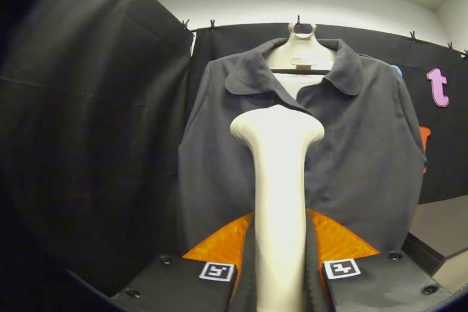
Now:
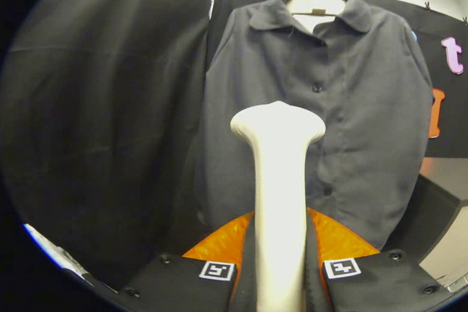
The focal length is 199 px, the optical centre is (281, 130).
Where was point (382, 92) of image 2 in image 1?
[371, 166]
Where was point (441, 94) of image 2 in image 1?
[426, 131]
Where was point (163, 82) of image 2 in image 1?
[141, 126]
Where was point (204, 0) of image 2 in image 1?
[186, 35]
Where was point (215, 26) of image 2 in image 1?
[196, 66]
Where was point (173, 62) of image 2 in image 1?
[151, 105]
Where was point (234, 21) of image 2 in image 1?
[208, 79]
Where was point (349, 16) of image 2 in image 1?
[338, 77]
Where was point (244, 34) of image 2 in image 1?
[218, 99]
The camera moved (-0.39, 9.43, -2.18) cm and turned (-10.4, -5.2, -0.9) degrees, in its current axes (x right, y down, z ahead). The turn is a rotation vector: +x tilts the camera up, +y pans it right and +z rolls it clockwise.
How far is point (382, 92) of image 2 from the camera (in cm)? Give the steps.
Match in image 1: (371, 166)
Lens distortion: too large to triangulate
Estimated depth: about 32.0 cm
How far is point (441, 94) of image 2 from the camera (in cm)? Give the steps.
Match in image 1: (426, 131)
Lens distortion: too large to triangulate
Estimated depth: about 87.6 cm
